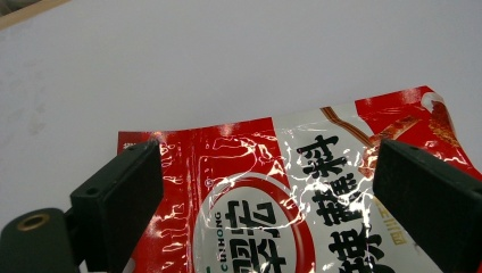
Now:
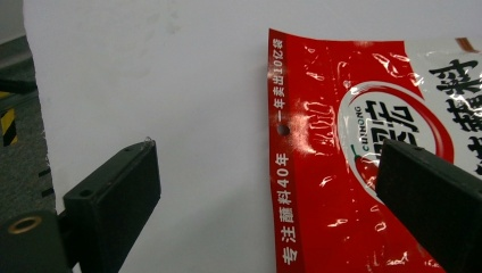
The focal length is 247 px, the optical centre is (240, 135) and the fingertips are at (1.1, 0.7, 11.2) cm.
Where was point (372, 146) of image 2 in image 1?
[231, 263]
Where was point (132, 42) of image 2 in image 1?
out of view
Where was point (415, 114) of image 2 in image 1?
[278, 211]
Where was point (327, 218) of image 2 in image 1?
out of view
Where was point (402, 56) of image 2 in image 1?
[270, 135]
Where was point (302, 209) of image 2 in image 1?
out of view
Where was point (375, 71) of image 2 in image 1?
[241, 159]
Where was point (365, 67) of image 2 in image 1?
[230, 157]
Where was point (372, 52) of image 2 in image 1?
[238, 136]
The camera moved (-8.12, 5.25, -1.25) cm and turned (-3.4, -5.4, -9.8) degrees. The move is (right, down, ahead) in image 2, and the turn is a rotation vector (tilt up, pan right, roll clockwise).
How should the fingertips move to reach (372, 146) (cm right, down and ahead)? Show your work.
Match in image 1: (231, 263)
Lens distortion: small
Without the rotation = (231, 263) rotated by (3.4, 5.4, 9.8) degrees = (234, 243)
Parallax in x = 234 - 372 = -138 px
Pixels from centre = 234 - 240 = -6 px
Depth = (focal length * move right - pixels from centre * move ahead) / parallax = (247 * (-8.12) - (-6) * (-1.25)) / (-138) = (-2005.64 - 7.5) / (-138) = -2013.14 / (-138) = 14.6 cm
Right of the camera = (x - centre x) * depth / focal length = (372 - 240) * 14.6 / 247 = 7.8 cm
Down from the camera = (y - centre y) * depth / focal length = (146 - 135) * 14.6 / 247 = 0.7 cm
Offset = (right, down, depth) - fingertips = (7.8, 0.7, 14.6) - (1.1, 0.7, 11.2) = (6.7, 0.0, 3.4) cm
Would the fingertips close on that exact spot? no
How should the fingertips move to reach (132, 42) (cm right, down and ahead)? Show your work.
Match in image 1: out of view, so can't triangulate
Depth by eye: about 21.9 cm
Right of the camera = (x - centre x) * depth / focal length = (132 - 240) * 21.9 / 247 = -9.6 cm
Down from the camera = (y - centre y) * depth / focal length = (42 - 135) * 21.9 / 247 = -8.2 cm
Offset = (right, down, depth) - fingertips = (-9.6, -8.2, 21.9) - (1.1, 0.7, 11.2) = (-10.7, -8.9, 10.7) cm
Would the fingertips close on that exact spot? no
